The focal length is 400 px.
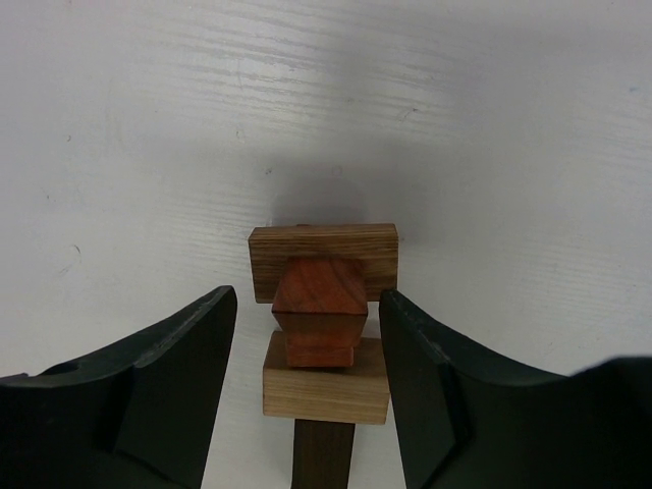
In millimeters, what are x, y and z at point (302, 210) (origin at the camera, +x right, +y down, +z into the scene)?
(-9, -18, 181)

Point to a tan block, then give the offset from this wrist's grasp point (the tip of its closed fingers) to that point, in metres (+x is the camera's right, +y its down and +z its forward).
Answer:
[326, 388], offset (0.008, 0.046, 0.033)

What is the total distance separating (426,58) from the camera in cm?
15.5

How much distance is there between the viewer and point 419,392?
0.09m

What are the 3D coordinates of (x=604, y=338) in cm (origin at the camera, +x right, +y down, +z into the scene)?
(14.2, 4.4, 19.8)

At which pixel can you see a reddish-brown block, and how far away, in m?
[318, 306], 0.144 m

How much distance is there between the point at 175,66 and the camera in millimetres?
161

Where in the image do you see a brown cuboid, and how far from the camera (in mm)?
(324, 248), 156 mm

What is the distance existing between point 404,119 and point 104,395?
0.475ft

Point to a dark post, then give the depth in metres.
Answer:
[324,456], 0.199 metres

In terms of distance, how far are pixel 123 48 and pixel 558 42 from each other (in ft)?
0.56

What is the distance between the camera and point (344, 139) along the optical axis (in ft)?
0.55

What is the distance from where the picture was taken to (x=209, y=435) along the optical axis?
0.12 metres

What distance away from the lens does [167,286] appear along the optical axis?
0.655 feet

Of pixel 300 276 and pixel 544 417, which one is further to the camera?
pixel 300 276

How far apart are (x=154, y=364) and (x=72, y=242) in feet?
0.48

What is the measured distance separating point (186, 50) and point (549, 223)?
0.17 metres

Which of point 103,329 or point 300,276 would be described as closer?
point 300,276

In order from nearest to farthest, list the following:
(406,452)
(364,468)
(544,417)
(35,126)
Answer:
1. (544,417)
2. (406,452)
3. (35,126)
4. (364,468)

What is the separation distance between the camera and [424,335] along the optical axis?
9.6 cm

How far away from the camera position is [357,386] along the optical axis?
0.593 feet
